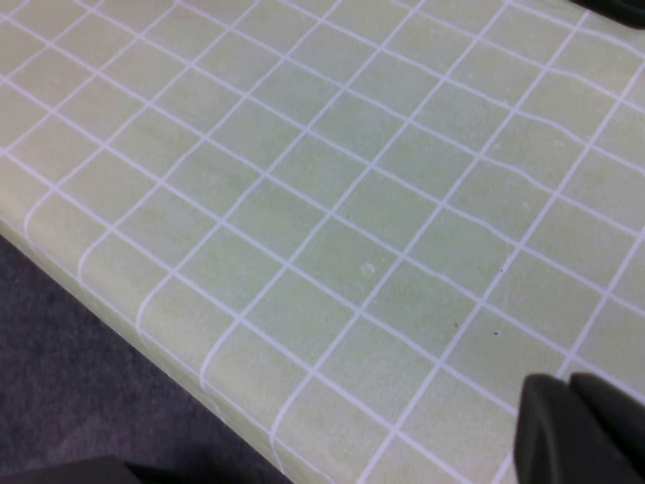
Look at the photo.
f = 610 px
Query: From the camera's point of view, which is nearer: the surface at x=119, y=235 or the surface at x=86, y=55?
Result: surface at x=119, y=235
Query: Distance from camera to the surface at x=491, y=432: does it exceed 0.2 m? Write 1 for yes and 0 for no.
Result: 1
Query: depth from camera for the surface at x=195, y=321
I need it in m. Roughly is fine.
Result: 0.32
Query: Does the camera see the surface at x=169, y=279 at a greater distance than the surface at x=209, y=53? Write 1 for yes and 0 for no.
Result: 0
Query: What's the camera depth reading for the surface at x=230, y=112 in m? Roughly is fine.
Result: 0.38
